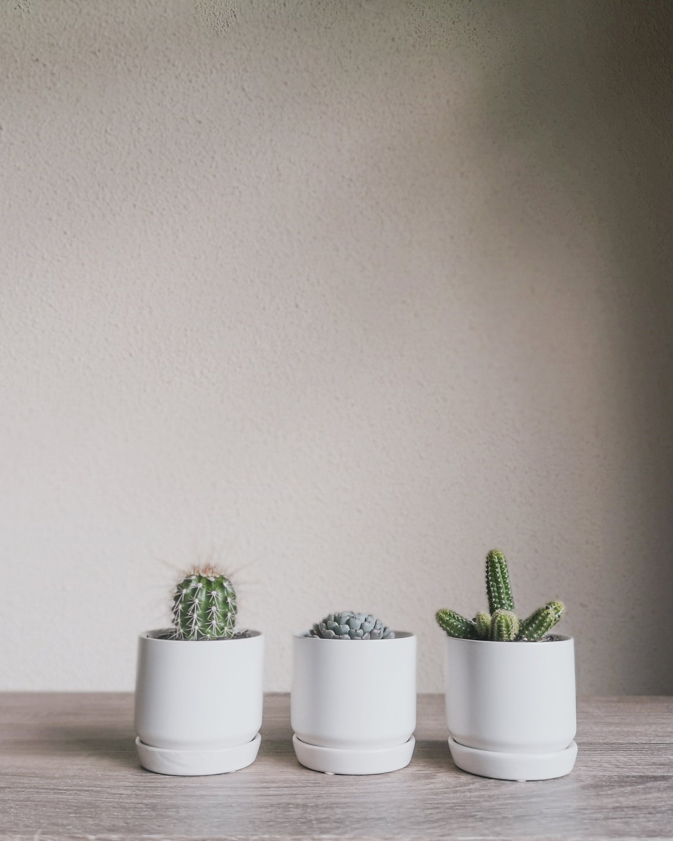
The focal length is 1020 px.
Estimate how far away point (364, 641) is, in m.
0.630
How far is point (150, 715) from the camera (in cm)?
62.4
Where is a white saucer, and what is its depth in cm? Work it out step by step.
Position in the image: (198, 758)
Edges: (140, 760), (255, 757)
Apparent size = √((255 − 140)² + (760 − 757)²) = 115 px
Real size ≈ 7.0 cm
Depth = focal length × real size ÷ apparent size = 1020 × 7.0 ÷ 115 = 62.1 cm
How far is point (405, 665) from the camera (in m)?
0.639
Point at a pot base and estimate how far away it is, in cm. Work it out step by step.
Position in the image: (514, 763)
Edges: (453, 759), (573, 764)
Apparent size = √((573 − 453)² + (764 − 759)²) = 120 px
Real size ≈ 7.2 cm
Depth = focal length × real size ÷ apparent size = 1020 × 7.2 ÷ 120 = 61.2 cm
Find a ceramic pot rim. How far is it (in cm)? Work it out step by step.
Position in the image: (512, 641)
Edges: (447, 638), (574, 640)
Apparent size = √((574 − 447)² + (640 − 638)²) = 127 px
Real size ≈ 8.2 cm
Depth = focal length × real size ÷ apparent size = 1020 × 8.2 ÷ 127 = 65.9 cm
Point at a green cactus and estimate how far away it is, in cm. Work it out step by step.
Position in the image: (500, 611)
Edges: (437, 611), (563, 611)
Apparent size = 563 − 437 = 126 px
Real size ≈ 8.0 cm
Depth = focal length × real size ÷ apparent size = 1020 × 8.0 ÷ 126 = 64.8 cm
